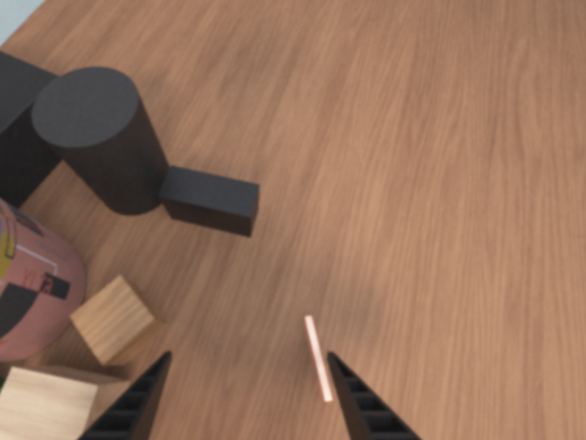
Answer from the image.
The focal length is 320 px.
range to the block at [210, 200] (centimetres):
17.6
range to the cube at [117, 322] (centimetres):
14.5
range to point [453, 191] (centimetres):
23.7
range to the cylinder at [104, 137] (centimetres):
13.5
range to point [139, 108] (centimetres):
14.7
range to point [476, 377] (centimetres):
18.9
